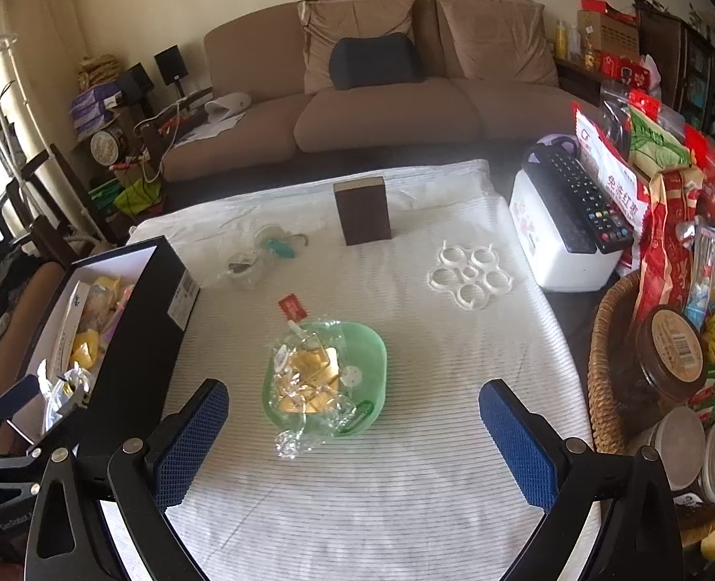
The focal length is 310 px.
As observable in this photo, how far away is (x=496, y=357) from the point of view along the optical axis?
319mm

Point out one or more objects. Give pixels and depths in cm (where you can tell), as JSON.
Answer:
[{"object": "brown block", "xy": [363, 212], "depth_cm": 42.6}, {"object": "red tag", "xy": [292, 307], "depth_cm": 40.9}, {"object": "wicker basket", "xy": [609, 358]}, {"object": "brown sofa", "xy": [386, 90], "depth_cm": 102.0}, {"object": "dark open box", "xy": [157, 309], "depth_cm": 34.3}, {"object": "white ring holder", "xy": [470, 276]}]

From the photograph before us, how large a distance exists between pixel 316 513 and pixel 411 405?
0.150 metres

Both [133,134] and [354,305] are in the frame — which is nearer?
[354,305]

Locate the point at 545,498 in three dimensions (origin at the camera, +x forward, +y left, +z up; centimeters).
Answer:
(5.6, -5.0, -5.5)

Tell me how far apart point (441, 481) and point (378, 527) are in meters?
0.075

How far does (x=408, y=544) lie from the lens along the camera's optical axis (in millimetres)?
207

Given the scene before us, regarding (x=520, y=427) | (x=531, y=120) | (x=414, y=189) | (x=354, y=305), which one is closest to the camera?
(x=520, y=427)

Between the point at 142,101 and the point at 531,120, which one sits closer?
the point at 531,120

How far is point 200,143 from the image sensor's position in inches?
39.27

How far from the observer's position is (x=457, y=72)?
1132 millimetres

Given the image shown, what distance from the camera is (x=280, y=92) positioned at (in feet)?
4.080

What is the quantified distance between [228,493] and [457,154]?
42.04 inches

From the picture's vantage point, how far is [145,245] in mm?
376

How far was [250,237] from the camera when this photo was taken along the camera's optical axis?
52.0cm

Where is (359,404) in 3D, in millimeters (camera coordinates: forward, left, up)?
(307, -3, -120)

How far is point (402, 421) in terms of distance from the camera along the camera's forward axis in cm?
29.3

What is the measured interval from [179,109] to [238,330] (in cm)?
130.2
